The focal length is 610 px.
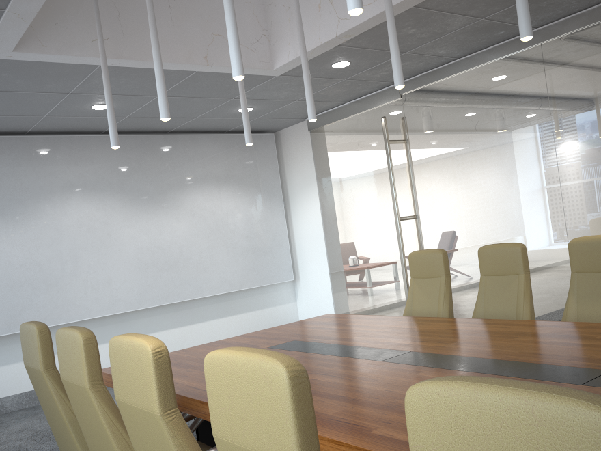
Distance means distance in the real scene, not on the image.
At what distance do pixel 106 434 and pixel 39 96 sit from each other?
15.3ft

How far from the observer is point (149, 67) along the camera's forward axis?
584cm

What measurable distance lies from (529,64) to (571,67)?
1.58 ft

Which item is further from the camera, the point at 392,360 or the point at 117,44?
the point at 117,44

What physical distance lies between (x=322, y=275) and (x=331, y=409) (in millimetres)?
7014

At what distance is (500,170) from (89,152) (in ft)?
17.5

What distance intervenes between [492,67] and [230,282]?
489 centimetres

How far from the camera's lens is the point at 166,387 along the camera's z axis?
2101 millimetres

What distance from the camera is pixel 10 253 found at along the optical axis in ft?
24.7

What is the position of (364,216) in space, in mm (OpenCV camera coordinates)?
(924, -123, 8771)

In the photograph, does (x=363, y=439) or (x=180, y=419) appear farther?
(x=363, y=439)

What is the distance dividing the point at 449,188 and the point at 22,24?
505 centimetres

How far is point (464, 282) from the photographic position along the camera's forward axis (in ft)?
24.5

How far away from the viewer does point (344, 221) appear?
29.9 ft

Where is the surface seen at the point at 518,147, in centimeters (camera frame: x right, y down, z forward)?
(241, -86, 671)

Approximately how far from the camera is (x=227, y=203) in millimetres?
9472

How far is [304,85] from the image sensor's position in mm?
5070

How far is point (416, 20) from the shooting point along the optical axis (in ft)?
18.4

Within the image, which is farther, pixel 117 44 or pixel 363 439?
pixel 117 44

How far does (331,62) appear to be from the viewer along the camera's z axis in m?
6.58

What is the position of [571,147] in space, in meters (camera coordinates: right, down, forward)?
(2.78, -0.80, 6.23)

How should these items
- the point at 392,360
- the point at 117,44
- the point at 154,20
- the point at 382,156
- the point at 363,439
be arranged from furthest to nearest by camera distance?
the point at 382,156 → the point at 117,44 → the point at 154,20 → the point at 392,360 → the point at 363,439

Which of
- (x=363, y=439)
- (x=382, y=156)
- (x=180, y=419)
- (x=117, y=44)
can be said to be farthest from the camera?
(x=382, y=156)
